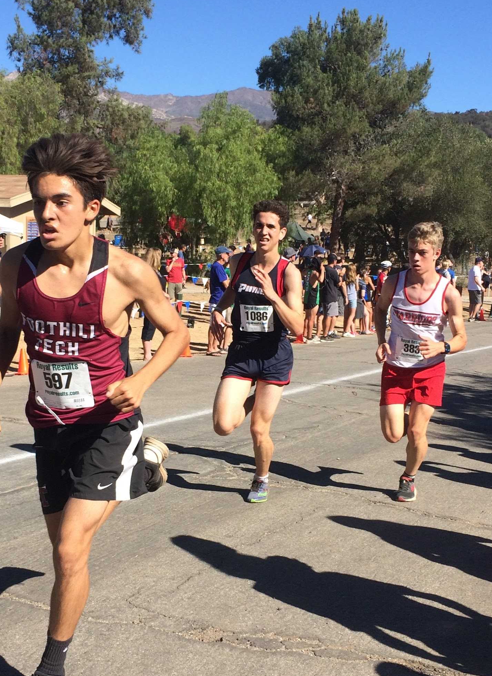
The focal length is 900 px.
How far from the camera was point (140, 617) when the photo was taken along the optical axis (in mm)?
4119

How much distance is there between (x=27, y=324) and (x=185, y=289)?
30.9 meters

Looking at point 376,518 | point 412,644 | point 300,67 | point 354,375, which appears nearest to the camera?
point 412,644

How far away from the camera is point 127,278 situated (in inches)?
134

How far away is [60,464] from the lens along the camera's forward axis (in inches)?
135

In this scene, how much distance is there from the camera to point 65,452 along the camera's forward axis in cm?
343

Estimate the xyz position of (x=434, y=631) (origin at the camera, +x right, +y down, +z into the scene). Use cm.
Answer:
(87, 136, 419)

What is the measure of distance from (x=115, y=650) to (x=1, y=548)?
147 cm

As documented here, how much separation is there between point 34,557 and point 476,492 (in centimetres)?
354

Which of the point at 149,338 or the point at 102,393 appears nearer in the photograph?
the point at 102,393

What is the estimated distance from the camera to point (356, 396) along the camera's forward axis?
438 inches

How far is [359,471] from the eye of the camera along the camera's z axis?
729 cm

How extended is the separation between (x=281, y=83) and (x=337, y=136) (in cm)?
1150

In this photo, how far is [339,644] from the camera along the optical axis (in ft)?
13.1

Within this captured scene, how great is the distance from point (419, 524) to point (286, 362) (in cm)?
143

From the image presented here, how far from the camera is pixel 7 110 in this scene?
4397 centimetres

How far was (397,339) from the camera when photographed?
6.43 meters

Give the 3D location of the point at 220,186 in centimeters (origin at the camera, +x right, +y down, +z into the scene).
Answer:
(-110, -645, 3829)

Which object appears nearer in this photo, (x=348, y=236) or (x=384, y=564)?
(x=384, y=564)

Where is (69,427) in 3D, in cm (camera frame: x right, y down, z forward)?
(-67, 34, 342)

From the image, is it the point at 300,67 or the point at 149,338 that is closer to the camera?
the point at 149,338

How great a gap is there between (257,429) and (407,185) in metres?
44.0

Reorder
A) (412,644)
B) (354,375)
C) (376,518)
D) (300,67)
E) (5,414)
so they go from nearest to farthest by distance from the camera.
(412,644) < (376,518) < (5,414) < (354,375) < (300,67)
